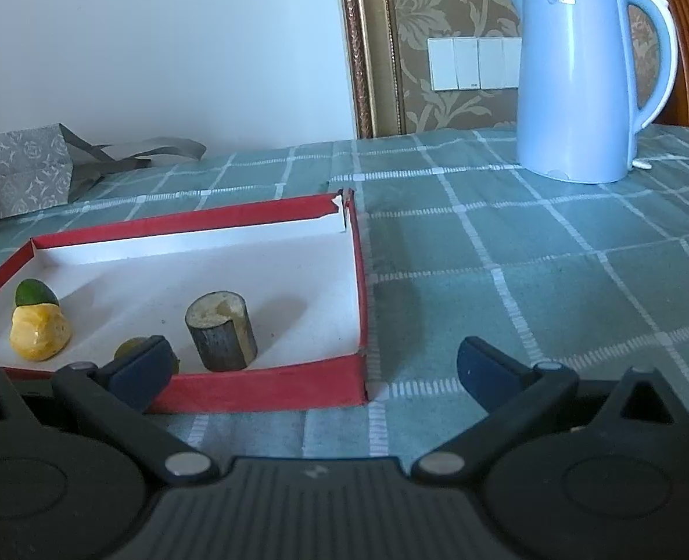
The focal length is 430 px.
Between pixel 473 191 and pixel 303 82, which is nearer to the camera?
pixel 473 191

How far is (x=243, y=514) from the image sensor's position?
0.049 meters

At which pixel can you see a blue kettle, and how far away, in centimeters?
[584, 80], 38.0 centimeters

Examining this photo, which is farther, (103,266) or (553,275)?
(103,266)

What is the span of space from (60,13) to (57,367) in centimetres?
81.0

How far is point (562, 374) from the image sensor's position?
86mm

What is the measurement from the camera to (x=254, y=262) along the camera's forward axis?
33.5 cm

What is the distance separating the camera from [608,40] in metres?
0.349

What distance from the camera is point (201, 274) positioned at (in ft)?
1.076

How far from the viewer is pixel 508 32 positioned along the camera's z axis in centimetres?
61.6

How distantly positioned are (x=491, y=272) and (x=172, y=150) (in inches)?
20.45

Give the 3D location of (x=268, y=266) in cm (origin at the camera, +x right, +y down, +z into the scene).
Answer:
(-5.8, -1.0, 32.8)

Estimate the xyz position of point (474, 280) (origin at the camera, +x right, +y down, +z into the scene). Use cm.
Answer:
(9.1, 0.1, 29.4)

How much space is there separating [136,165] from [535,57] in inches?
23.98

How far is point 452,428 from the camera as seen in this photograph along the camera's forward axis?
0.635 feet

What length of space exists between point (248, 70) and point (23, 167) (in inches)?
17.33

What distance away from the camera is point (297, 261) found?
0.330m

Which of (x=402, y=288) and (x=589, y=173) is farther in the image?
(x=589, y=173)
